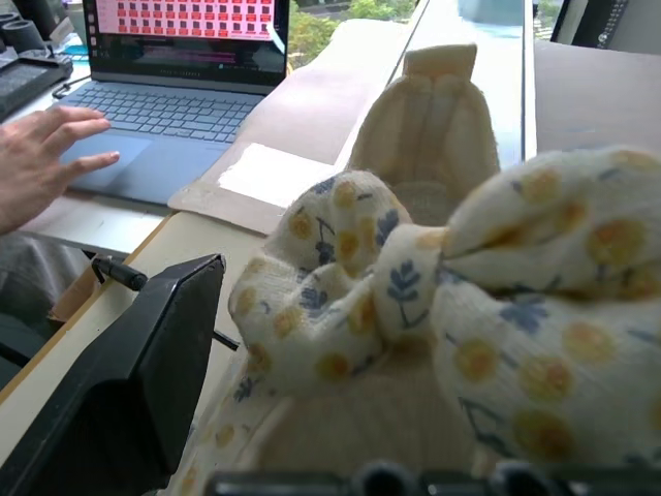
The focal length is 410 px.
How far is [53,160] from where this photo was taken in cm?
35.3

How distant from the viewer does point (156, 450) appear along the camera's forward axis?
66 millimetres

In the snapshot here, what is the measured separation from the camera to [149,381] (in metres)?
0.06

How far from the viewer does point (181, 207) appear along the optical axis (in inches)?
10.49

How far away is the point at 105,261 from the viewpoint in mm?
230

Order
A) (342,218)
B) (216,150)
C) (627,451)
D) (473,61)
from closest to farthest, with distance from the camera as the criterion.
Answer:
(627,451) → (342,218) → (473,61) → (216,150)

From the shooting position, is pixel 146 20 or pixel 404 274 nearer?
pixel 404 274

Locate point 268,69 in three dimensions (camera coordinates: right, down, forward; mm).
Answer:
(-70, -207, 468)

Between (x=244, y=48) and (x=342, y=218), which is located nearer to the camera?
(x=342, y=218)

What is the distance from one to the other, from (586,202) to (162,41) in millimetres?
549

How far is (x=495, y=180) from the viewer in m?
0.07

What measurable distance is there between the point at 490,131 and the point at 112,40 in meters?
0.55

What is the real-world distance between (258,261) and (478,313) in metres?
0.05

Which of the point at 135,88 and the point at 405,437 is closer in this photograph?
the point at 405,437

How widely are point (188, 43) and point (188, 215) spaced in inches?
12.74

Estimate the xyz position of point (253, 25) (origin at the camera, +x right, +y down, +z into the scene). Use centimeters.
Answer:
(-8.4, -25.2, 45.5)

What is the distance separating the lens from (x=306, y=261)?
0.09 metres

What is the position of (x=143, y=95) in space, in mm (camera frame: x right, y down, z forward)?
(-225, -186, 490)

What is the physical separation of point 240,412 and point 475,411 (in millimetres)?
50

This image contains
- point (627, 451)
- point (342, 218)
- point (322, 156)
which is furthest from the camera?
point (322, 156)

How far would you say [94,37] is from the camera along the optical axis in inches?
19.96

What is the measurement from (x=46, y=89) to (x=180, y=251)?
0.45 meters

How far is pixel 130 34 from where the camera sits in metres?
0.49
